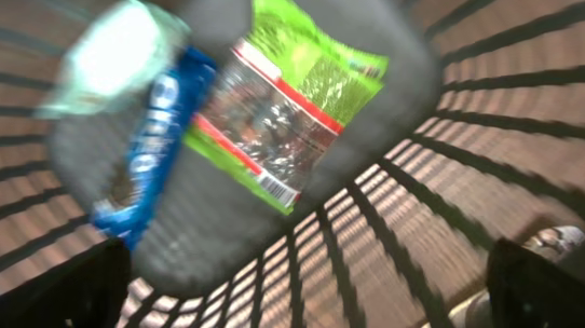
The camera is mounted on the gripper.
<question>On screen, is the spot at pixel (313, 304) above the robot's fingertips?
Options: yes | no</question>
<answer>no</answer>
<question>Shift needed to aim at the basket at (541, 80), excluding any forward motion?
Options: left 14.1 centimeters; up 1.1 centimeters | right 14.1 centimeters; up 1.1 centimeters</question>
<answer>right 14.1 centimeters; up 1.1 centimeters</answer>
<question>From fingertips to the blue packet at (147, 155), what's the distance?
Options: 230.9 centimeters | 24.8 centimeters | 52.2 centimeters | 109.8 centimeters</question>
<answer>24.8 centimeters</answer>
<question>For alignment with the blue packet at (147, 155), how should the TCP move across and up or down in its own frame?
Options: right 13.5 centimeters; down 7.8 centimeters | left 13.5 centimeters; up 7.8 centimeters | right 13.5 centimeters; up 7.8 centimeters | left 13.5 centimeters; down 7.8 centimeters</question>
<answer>left 13.5 centimeters; down 7.8 centimeters</answer>
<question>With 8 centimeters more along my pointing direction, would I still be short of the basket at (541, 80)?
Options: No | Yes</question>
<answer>Yes</answer>
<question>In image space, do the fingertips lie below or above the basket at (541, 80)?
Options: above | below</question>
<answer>below</answer>
